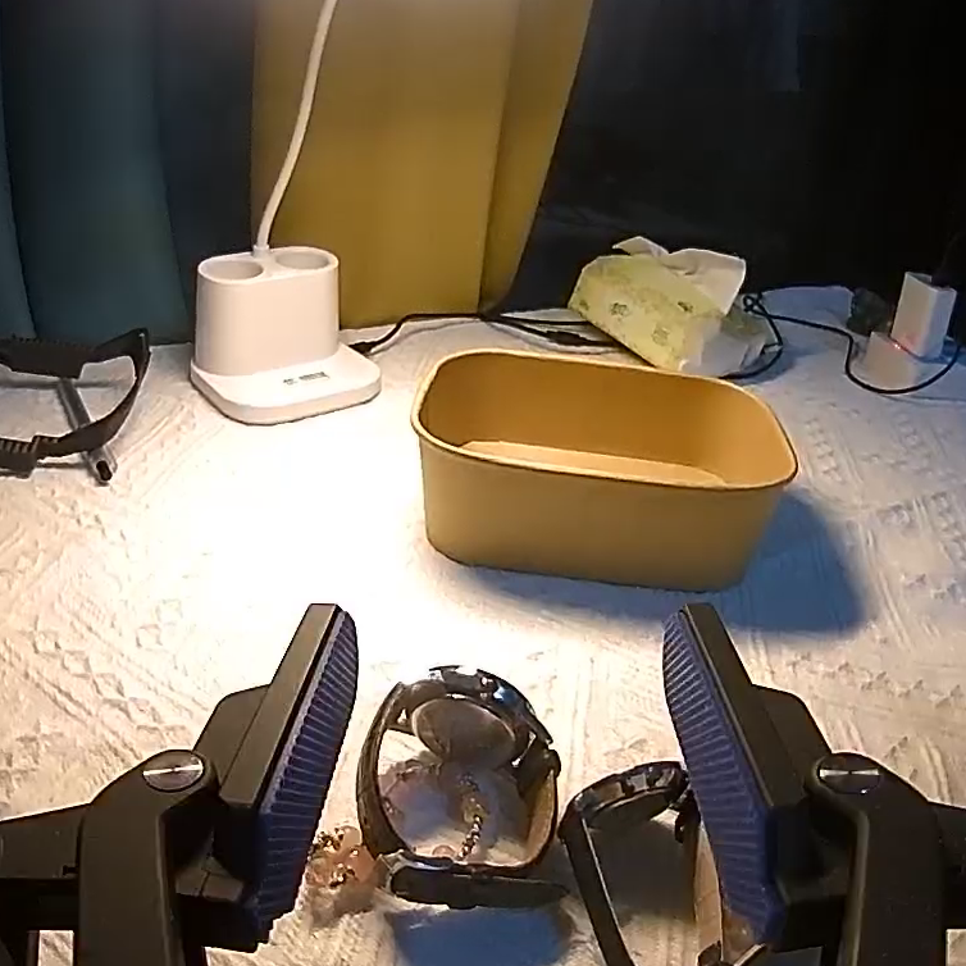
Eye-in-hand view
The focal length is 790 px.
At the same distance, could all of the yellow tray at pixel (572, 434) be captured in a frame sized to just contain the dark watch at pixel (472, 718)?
no
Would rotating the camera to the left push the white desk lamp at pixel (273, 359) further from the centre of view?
no
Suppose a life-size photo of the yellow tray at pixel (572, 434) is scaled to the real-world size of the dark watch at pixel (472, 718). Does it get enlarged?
no
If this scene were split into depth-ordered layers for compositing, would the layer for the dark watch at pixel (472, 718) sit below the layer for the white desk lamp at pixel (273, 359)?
no
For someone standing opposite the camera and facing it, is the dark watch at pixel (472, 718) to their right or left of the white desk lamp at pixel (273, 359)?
left
